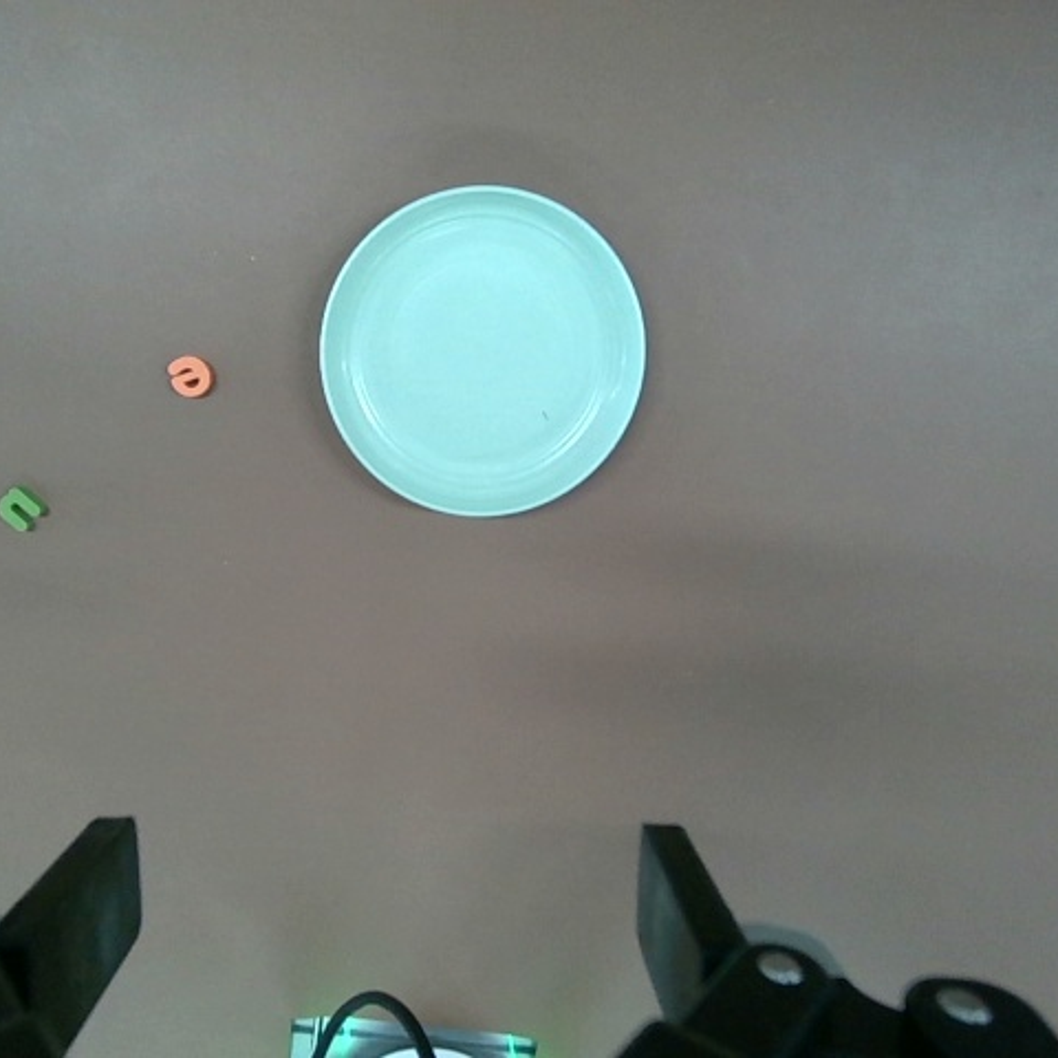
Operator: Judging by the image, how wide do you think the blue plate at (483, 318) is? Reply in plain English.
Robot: The blue plate at (483, 318): about 197 millimetres.
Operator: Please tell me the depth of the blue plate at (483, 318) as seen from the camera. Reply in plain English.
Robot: Somewhere near 532 millimetres.
